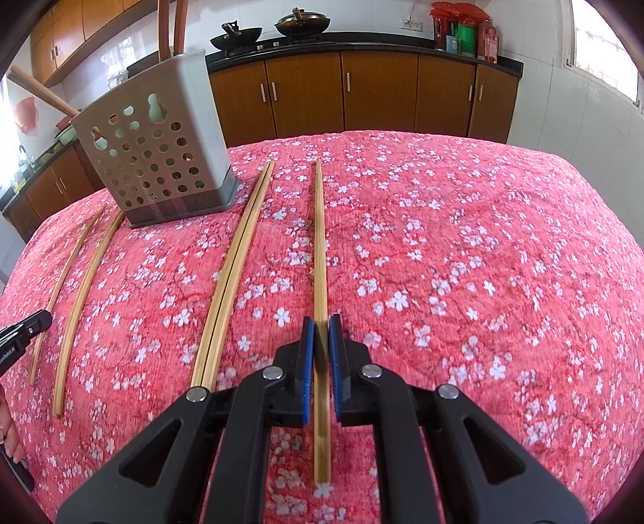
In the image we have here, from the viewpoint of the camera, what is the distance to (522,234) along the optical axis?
0.16 m

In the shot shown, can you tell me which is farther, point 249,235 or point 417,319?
point 249,235

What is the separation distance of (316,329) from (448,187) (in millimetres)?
186

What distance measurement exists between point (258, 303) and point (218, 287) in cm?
3.0

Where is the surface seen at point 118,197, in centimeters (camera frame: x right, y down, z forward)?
(-20.4, -6.5, 18.0)

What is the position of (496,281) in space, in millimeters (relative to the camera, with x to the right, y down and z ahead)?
(117, 13, 136)

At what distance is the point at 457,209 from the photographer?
187 millimetres

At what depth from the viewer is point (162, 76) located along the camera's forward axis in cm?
10.6

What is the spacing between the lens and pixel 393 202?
0.20 meters

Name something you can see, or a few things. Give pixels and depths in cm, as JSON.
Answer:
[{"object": "chopstick", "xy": [319, 241], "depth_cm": 16.8}, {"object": "grey perforated utensil holder", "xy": [161, 152], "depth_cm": 15.6}]

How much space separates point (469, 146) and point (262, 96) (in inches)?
45.64

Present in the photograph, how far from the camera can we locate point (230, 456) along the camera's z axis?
1.62 inches

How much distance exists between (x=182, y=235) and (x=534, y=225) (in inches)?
12.78

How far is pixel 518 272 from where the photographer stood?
139 millimetres

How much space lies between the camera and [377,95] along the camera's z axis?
1.09 metres

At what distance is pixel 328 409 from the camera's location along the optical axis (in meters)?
0.10

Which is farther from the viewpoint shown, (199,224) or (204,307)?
(199,224)
